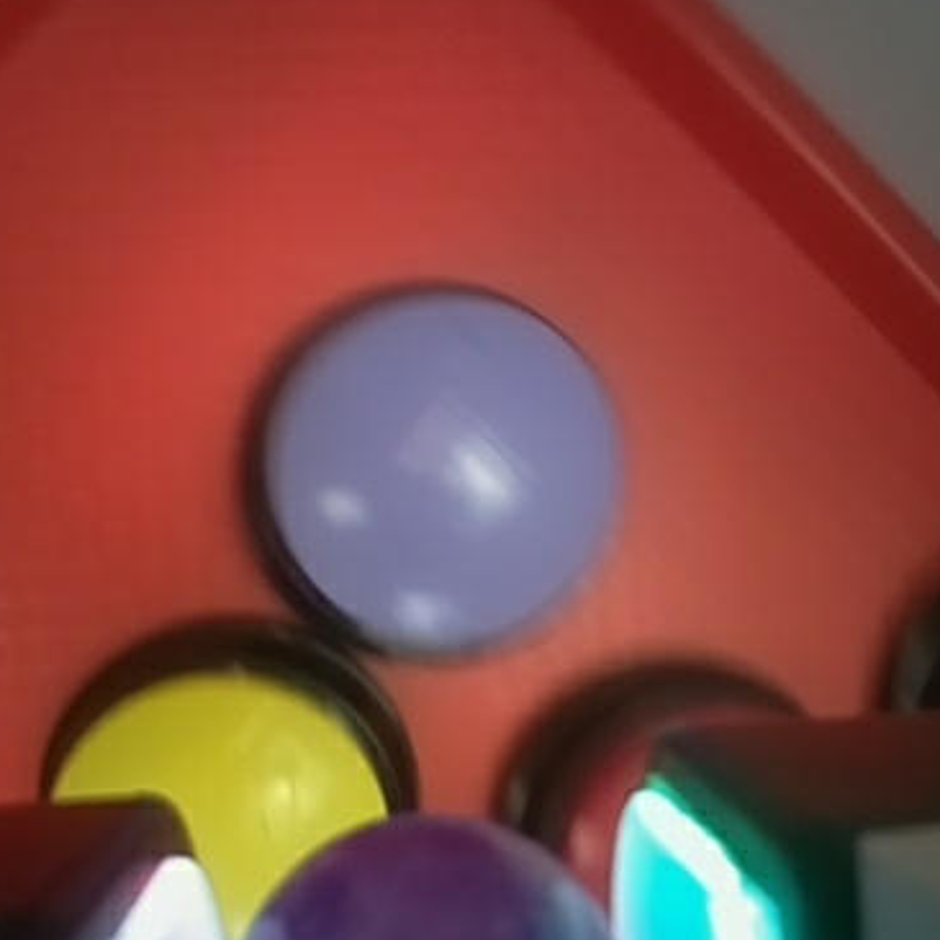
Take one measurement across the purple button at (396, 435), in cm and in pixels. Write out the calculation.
Actual size ~ 7.4 cm
Endpoints: (300, 350), (573, 593)
Size in pixels = sqrt((573 - 300)**2 + (593 - 350)**2) = 365 px
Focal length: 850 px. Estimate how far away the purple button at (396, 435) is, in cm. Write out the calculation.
Depth = focal length * actual size / size in pixels = 850 * 7.4 / 365 = 17.2 cm
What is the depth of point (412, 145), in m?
0.19
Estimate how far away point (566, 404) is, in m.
0.17
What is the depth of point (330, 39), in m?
0.19
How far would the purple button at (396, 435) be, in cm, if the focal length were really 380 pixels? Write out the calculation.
Depth = focal length * actual size / size in pixels = 380 * 7.4 / 365 = 7.7 cm
